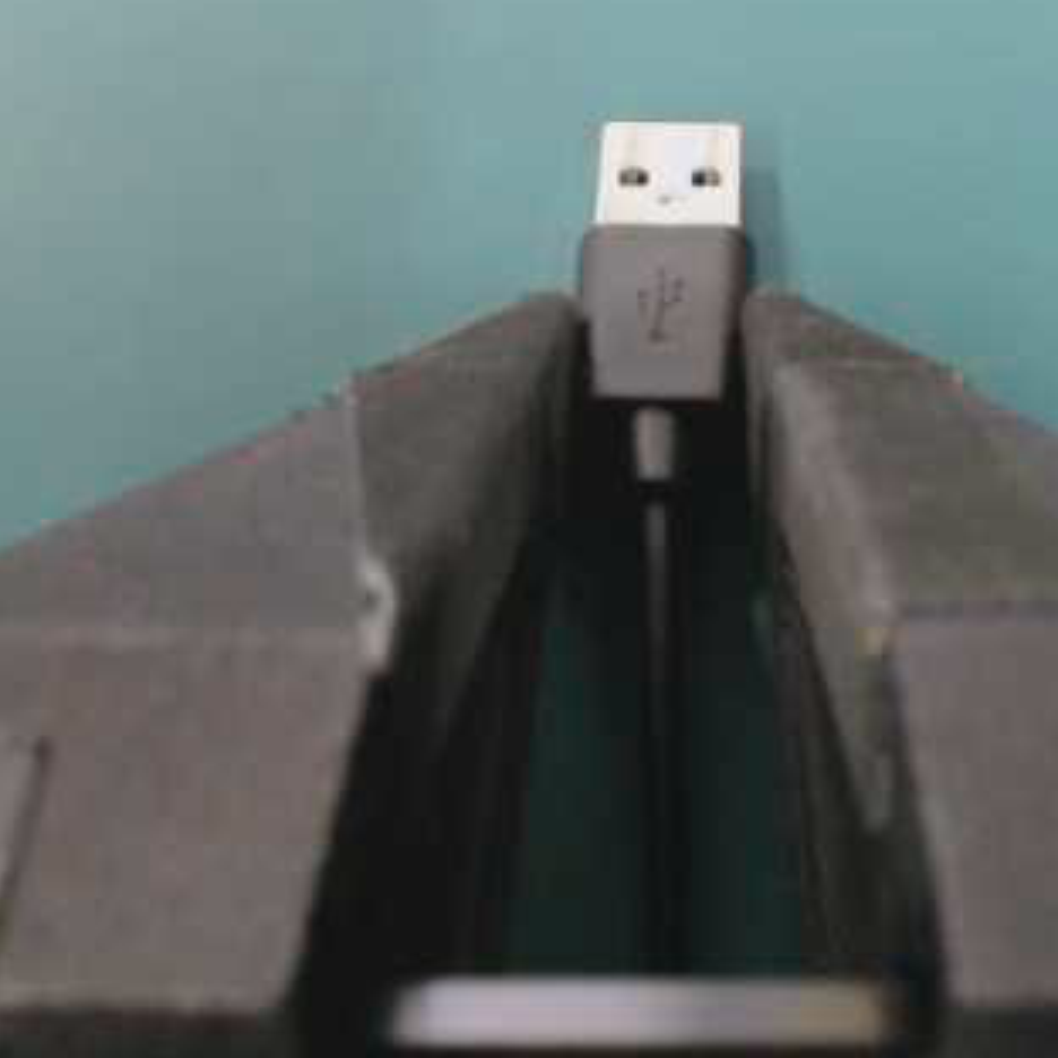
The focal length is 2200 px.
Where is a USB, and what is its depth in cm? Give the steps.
Pixel: (666, 225)
Endpoints: (584, 262), (744, 262)
Apparent size = 744 - 584 = 160 px
Physical size ≈ 1.2 cm
Depth = focal length · physical size / apparent size = 2200 · 1.2 / 160 = 16.5 cm
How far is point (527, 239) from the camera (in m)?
0.180
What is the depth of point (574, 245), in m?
0.180
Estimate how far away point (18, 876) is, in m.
0.078
